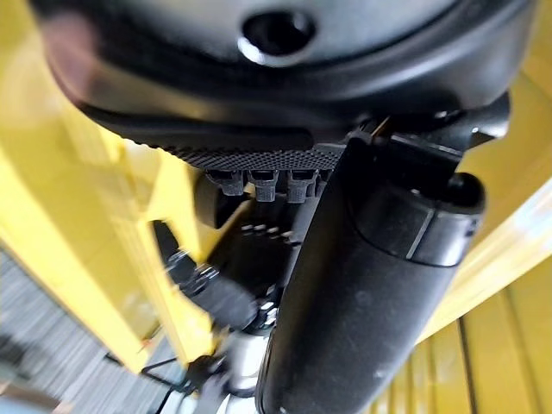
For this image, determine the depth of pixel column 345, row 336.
6.8 cm
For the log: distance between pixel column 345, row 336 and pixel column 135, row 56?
7.6 cm
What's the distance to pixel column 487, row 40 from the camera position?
4.0 cm
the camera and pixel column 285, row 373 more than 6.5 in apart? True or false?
false
